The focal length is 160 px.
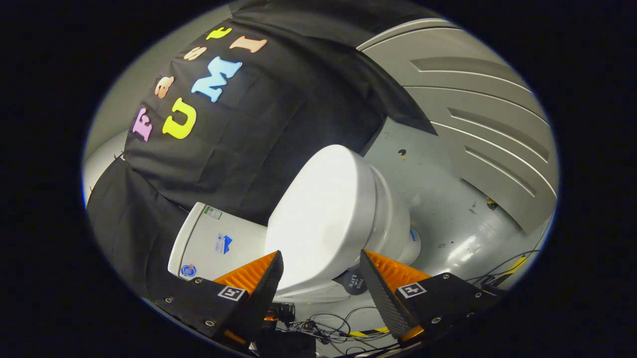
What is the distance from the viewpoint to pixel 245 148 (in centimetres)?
97.3

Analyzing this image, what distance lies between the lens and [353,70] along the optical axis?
82.1cm

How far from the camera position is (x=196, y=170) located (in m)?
0.93

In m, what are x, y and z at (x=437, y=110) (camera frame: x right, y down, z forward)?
(0.230, -0.174, 0.235)

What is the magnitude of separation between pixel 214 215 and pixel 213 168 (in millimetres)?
679

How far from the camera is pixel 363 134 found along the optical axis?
3.627 ft

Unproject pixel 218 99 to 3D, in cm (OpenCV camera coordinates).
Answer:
(-71.3, -67.5, 78.5)

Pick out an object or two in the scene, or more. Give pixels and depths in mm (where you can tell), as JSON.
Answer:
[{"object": "floor", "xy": [447, 208], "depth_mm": 438}, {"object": "wall", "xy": [279, 124], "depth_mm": 953}, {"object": "toilet lid", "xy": [323, 213]}]

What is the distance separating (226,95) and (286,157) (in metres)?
0.69

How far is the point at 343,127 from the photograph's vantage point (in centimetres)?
105.0

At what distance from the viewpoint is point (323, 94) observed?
3.023ft

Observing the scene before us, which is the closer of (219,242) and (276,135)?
(219,242)

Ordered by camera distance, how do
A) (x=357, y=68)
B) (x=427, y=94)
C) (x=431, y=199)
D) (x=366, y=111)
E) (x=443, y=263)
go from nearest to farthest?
(x=427, y=94) → (x=443, y=263) → (x=431, y=199) → (x=357, y=68) → (x=366, y=111)

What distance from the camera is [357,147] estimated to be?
1.14 metres

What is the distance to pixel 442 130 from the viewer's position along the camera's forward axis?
11.28 inches

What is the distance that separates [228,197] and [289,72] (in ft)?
3.60

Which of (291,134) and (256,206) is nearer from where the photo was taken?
(291,134)

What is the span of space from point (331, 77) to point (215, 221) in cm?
115.6
